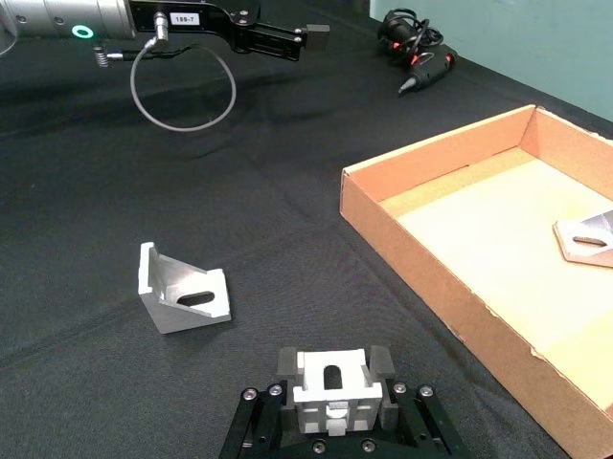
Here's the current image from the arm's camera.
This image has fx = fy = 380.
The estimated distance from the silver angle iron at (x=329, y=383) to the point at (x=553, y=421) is 11 cm.
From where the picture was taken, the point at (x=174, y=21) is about 28 cm away.
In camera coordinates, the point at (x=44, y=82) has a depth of 44 cm.
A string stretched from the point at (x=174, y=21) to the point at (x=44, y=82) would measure 26 cm.
